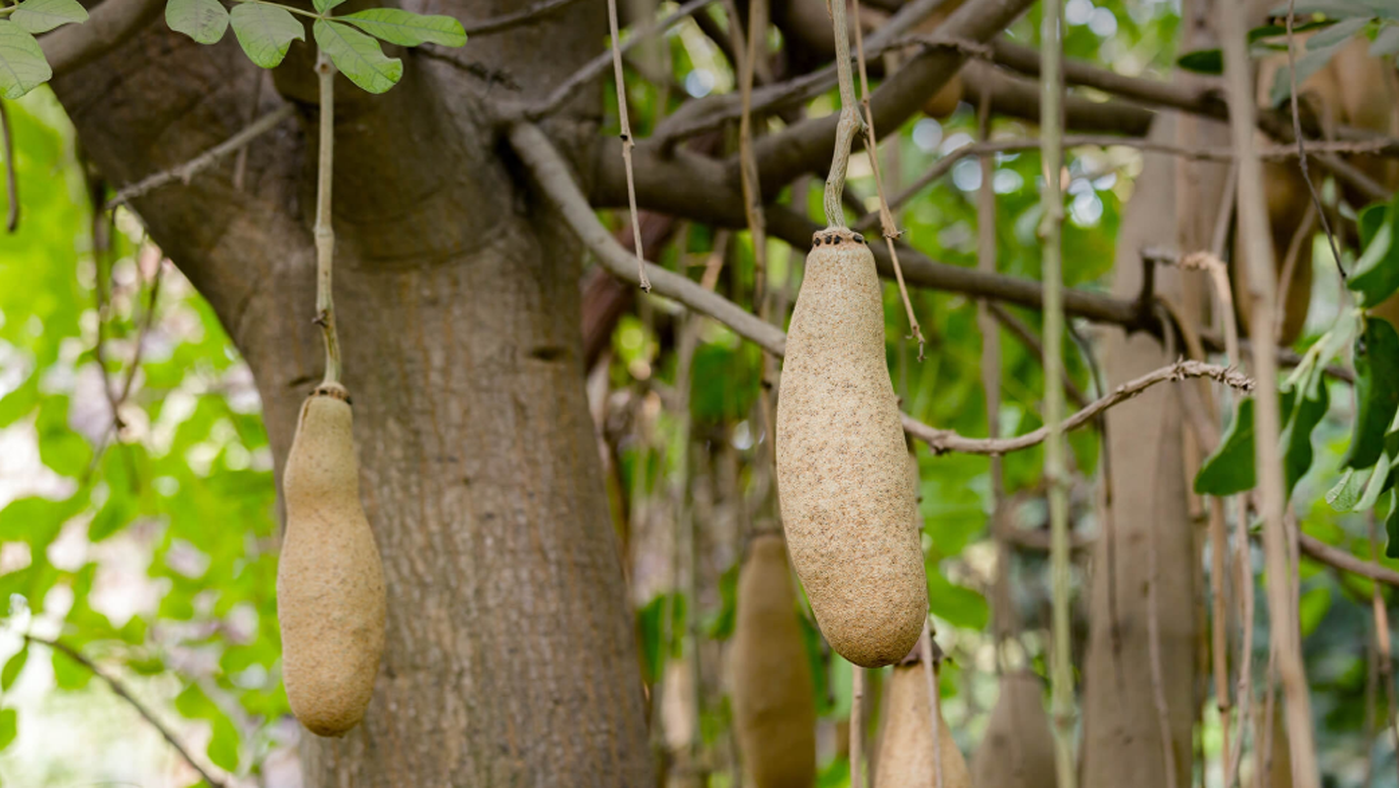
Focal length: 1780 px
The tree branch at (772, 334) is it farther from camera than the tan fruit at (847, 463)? yes
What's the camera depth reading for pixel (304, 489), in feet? It's about 5.4 ft away.
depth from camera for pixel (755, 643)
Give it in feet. About 7.6 ft.
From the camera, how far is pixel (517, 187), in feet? I'd estimate 7.6 ft.
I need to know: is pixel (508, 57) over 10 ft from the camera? no
